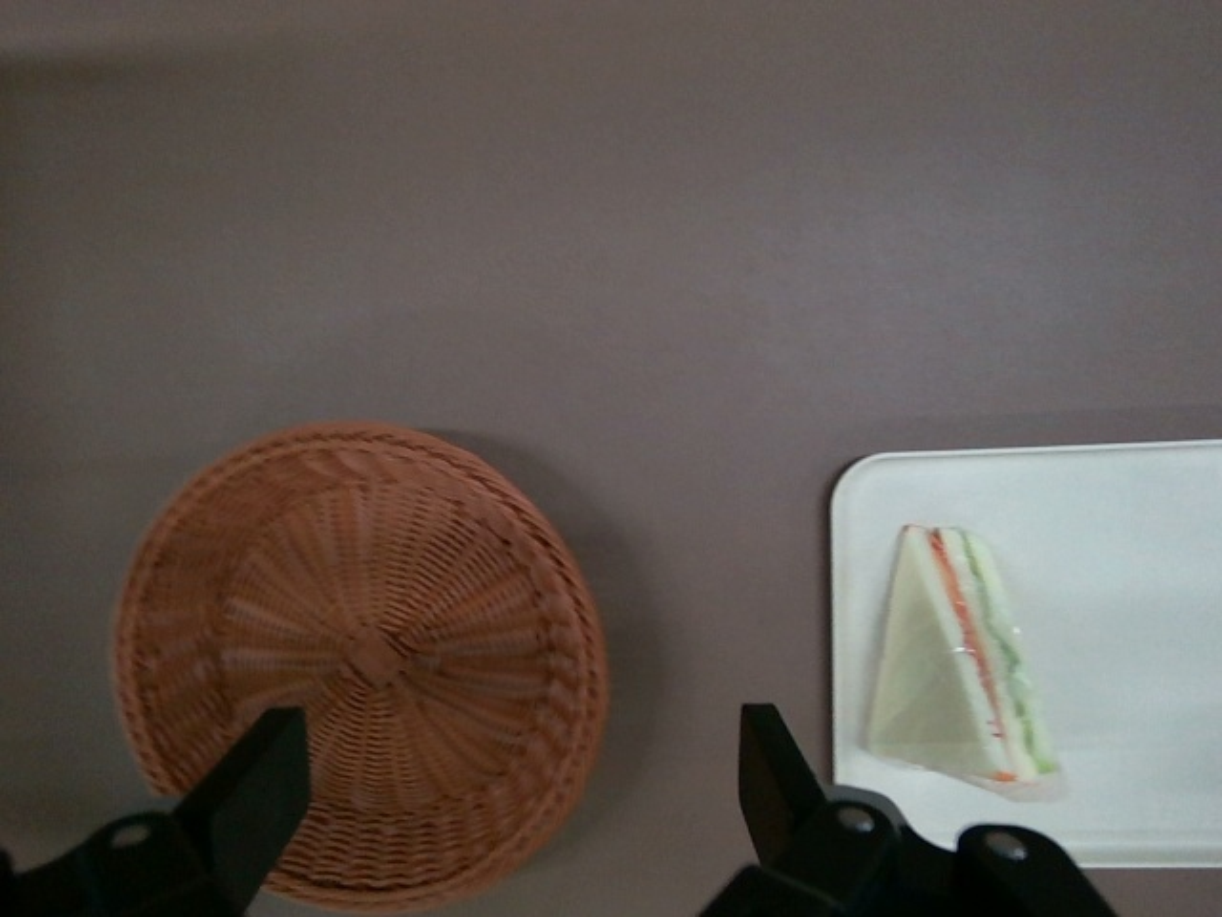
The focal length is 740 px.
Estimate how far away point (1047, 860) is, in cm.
9.3
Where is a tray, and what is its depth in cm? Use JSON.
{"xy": [1104, 533], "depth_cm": 44.6}
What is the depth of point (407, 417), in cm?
46.5
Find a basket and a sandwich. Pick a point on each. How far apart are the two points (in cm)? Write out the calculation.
Basket: at (354, 574), depth ≈ 46.1 cm
Sandwich: at (957, 705), depth ≈ 40.5 cm
Gap across the image ≈ 35.7 cm
Depth gap = 46.1 - 40.5 = 5.6 cm
Total distance = √(gap across the image² + depth gap²) = √(35.7² + 5.6²) = 36.1 cm
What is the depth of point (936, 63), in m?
0.428
